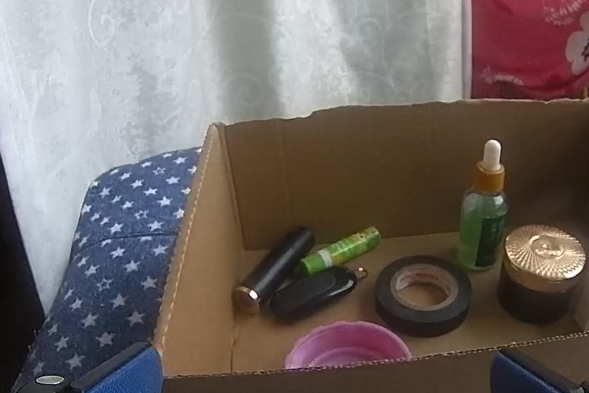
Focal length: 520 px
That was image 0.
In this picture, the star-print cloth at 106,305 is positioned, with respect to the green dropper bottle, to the left.
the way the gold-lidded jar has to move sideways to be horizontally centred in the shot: left.
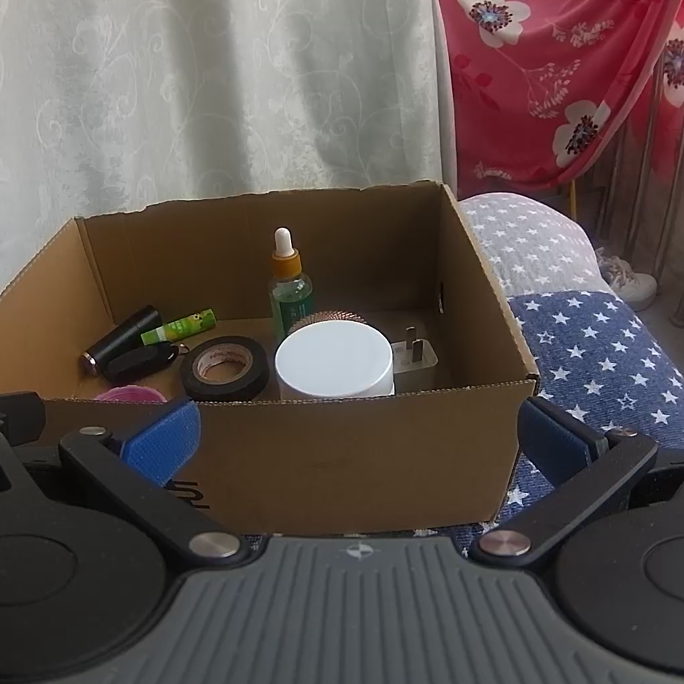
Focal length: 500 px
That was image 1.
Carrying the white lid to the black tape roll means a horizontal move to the left in the frame.
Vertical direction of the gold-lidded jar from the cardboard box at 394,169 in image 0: down
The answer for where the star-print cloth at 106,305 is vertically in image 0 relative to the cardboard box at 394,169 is down.
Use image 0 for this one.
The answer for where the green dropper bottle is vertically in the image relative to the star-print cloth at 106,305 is up.
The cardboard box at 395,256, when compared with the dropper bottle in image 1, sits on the right.
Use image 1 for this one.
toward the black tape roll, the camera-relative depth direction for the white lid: farther
